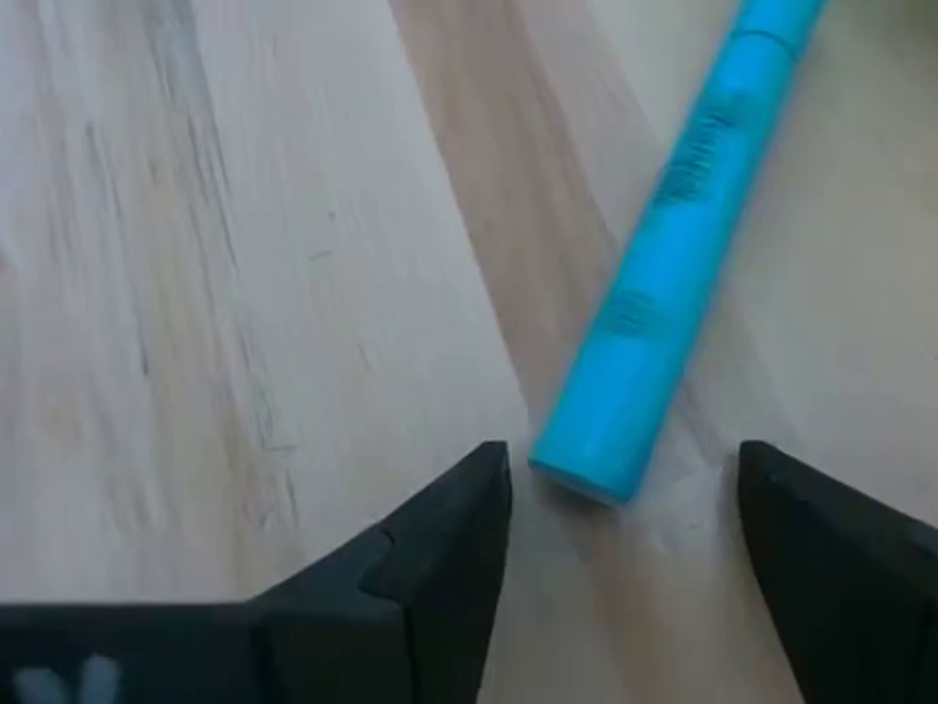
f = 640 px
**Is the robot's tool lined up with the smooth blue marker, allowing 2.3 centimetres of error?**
no

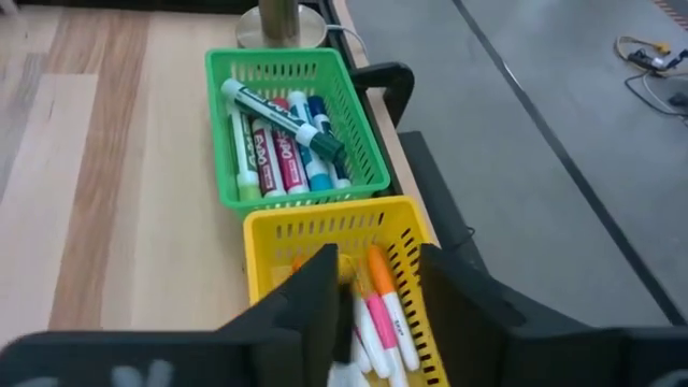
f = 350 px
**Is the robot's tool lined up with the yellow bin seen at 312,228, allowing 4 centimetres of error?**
no

